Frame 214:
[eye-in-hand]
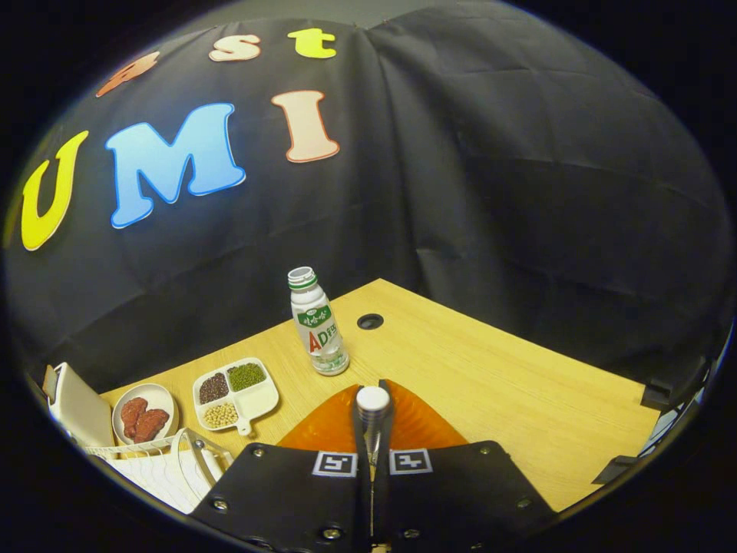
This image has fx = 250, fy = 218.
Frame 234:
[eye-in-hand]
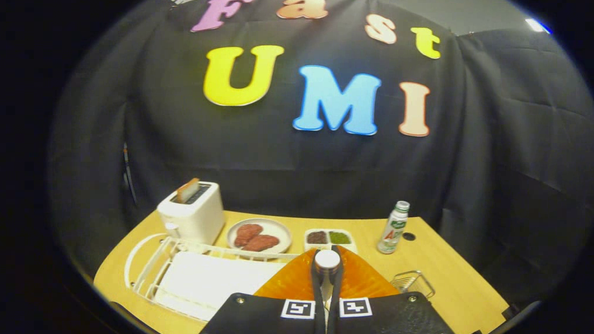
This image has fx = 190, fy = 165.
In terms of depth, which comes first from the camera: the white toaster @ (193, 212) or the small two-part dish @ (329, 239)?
the white toaster

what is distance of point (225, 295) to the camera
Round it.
31 cm

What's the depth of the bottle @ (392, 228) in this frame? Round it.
47 cm

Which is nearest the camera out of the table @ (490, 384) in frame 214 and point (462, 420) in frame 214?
point (462, 420) in frame 214

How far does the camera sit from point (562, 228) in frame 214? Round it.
52 cm

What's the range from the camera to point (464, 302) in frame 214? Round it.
87 cm

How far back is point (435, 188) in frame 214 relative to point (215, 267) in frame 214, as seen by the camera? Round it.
21 cm

